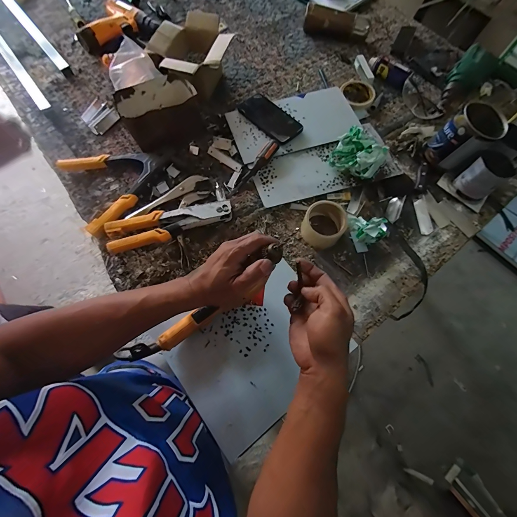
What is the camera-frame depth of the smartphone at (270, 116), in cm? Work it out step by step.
Edges: (245, 100), (295, 137)
Actual span across the view: about 15.5 cm
Apparent span = sqrt((295 - 245)^2 + (137 - 100)^2) = 62 px
Focal length: about 270 px
Depth = focal length * actual span / apparent span = 270 * 15.5 / 62 = 67.5 cm
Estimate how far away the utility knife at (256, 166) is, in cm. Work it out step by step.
Edges: (274, 141), (229, 198)
Actual span across the view: about 16.2 cm
Apparent span = sqrt((274 - 229)^2 + (198 - 141)^2) = 73 px
Depth = focal length * actual span / apparent span = 270 * 16.2 / 73 = 59.9 cm
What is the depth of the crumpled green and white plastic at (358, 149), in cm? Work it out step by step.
Edges: (339, 139), (379, 169)
Actual span across the view: about 11.4 cm
Apparent span = sqrt((379 - 339)^2 + (169 - 139)^2) = 50 px
Depth = focal length * actual span / apparent span = 270 * 11.4 / 50 = 61.6 cm
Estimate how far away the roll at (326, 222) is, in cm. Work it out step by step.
Edges: (323, 200), (323, 249)
Actual span across the view: about 10.2 cm
Apparent span = 249 - 200 = 49 px
Depth = focal length * actual span / apparent span = 270 * 10.2 / 49 = 56.2 cm
